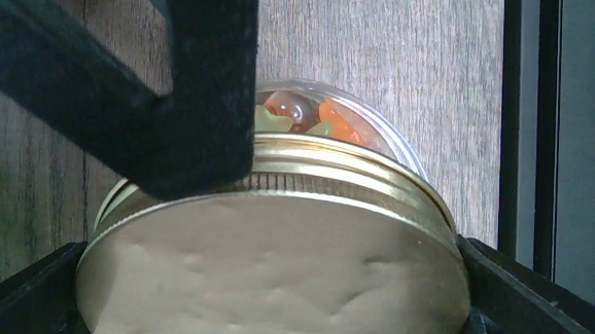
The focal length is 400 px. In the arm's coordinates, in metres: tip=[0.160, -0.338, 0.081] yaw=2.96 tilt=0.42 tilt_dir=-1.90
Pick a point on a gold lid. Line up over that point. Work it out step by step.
Gold lid: at (323, 257)
Going straight down, the gripper lands at: (272, 264)
Gap right in the picture ≈ 0.007 m
Gap up in the picture ≈ 0.010 m
Picture right, in the arm's axes = (cos(yaw), sin(yaw)) = (cos(2.96), sin(2.96)) = (-0.984, 0.181)
Picture up, in the arm's axes = (-sin(yaw), cos(yaw)) = (-0.181, -0.984)
Move = gap right · picture right + gap up · picture up = 0.007 · (-0.984, 0.181) + 0.010 · (-0.181, -0.984) = (-0.009, -0.009) m
Goal = tip + move = (0.160, -0.338) + (-0.009, -0.009) = (0.151, -0.347) m
Length of the move = √((-0.009)² + (-0.009)²) = 0.013 m
Lined up to begin with (within 0.02 m)? 0.013 < 0.02, so yes
